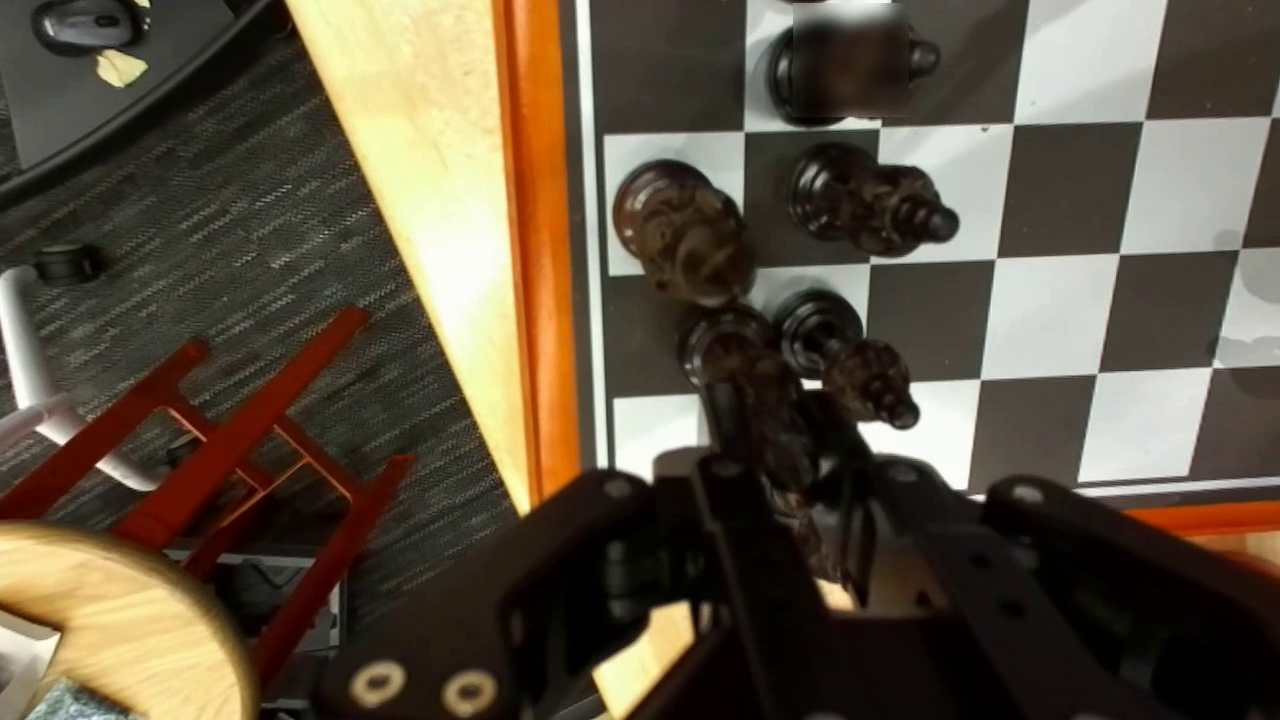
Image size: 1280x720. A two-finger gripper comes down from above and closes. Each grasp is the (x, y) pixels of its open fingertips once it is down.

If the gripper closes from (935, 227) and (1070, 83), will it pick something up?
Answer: No

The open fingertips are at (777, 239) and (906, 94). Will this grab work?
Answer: No

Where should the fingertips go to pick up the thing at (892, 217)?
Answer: [[790, 160], [950, 252]]

